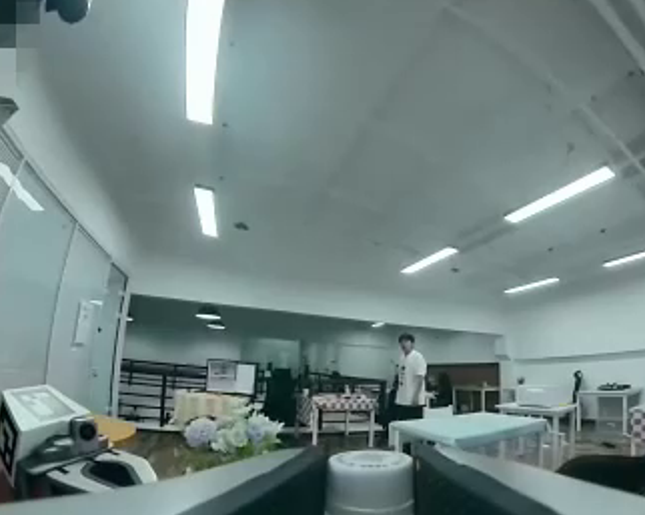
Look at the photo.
- Has point 617,237 got more than 9 m of space between it and the camera?
- No
- Depth check: which is nearer the camera, point 351,75 or point 591,307?
- Point 351,75
- Calculate the distance from point 381,437 to point 503,139. No need to be exact.
- 4.7 m
- Depth estimate for point 503,139, please. No need to be exact.
- 2.9 m
- Is it point 95,397 or point 381,437 that's closer to the camera?
- Point 95,397
- Depth estimate for point 183,133, please. No need to be exact.
- 3.4 m
- How far is point 183,133 from point 351,75? No need to be exact.
- 2.0 m
